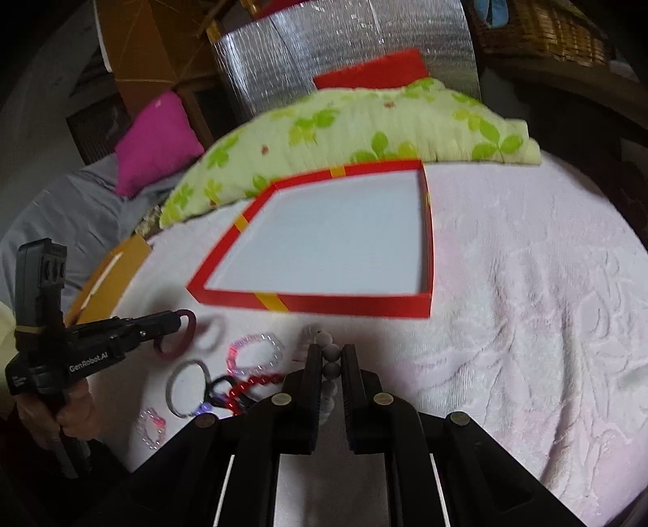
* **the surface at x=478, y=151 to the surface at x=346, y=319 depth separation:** 11.7 cm
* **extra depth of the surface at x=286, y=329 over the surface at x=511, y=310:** 5.5 cm
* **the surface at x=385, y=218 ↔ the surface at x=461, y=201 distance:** 11.1 cm
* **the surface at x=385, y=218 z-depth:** 28.5 cm
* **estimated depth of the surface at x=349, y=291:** 22.6 cm
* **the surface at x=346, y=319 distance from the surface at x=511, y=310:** 14.5 cm
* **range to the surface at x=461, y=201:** 28.1 cm
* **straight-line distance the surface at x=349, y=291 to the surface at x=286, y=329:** 6.7 cm
